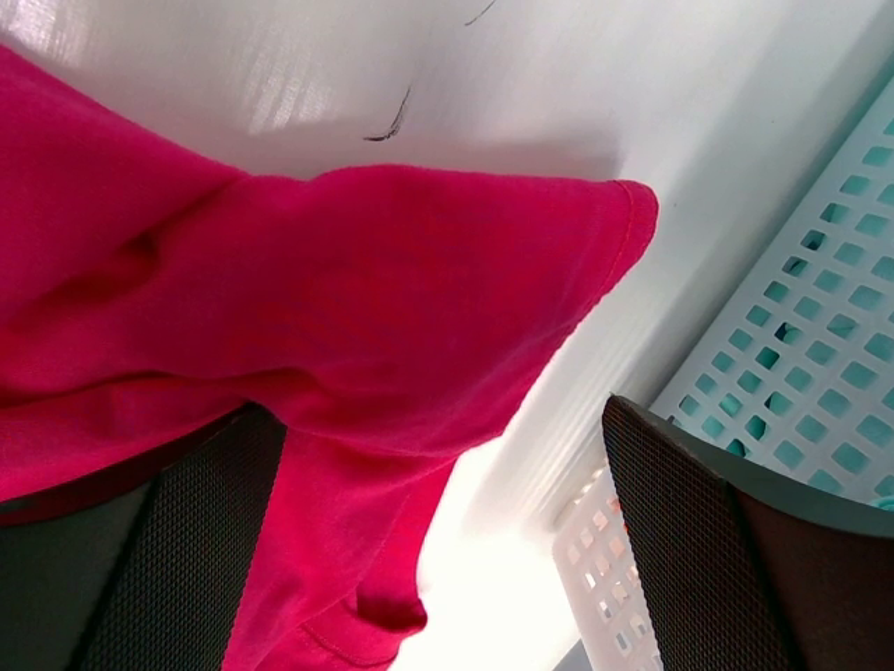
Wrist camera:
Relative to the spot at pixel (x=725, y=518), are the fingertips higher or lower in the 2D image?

Higher

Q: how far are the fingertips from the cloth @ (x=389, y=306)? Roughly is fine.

About 37 mm

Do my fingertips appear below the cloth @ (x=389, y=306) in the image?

Yes

